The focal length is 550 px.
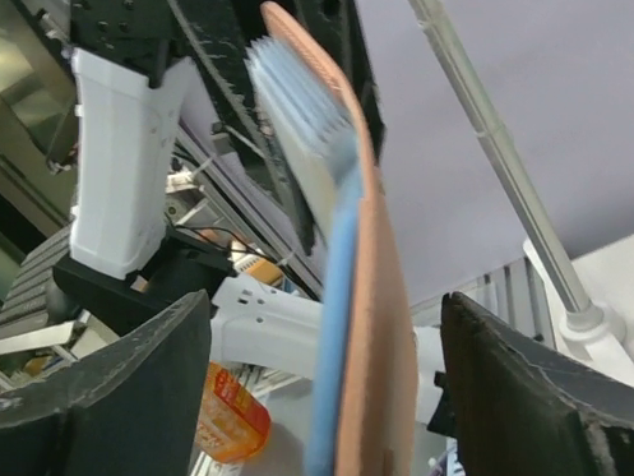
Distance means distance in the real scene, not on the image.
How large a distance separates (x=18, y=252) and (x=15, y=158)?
30.34 inches

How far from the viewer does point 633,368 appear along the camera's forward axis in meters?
0.47

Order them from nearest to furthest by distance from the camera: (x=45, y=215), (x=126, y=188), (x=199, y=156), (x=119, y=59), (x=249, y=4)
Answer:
(x=249, y=4)
(x=119, y=59)
(x=126, y=188)
(x=199, y=156)
(x=45, y=215)

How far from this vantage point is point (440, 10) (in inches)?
16.33

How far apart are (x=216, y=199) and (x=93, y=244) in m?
0.33

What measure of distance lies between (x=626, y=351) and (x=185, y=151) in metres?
0.56

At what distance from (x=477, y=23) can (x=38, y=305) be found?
0.60 meters

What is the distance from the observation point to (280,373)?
36.01 inches

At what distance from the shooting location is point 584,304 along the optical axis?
1.731 feet

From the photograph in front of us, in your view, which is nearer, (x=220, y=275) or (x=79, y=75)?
(x=79, y=75)

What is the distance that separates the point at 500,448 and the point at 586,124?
0.61 m

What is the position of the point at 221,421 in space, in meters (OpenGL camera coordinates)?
(-0.129, -0.249, -0.749)

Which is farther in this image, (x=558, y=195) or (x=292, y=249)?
(x=292, y=249)

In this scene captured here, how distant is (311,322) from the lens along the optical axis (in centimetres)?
44.5

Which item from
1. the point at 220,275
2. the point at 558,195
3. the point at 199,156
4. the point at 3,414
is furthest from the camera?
the point at 199,156

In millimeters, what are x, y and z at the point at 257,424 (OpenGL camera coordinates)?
(-84, -263, -778)

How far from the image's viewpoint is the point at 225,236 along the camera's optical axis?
0.77m

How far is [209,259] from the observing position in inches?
18.49

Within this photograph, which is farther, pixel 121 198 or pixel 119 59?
pixel 121 198

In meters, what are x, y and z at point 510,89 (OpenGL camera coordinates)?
(0.219, 0.167, -0.615)

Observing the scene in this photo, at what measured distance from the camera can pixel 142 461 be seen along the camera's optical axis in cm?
9.5

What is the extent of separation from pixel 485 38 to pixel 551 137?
0.14 m

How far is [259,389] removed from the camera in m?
0.92
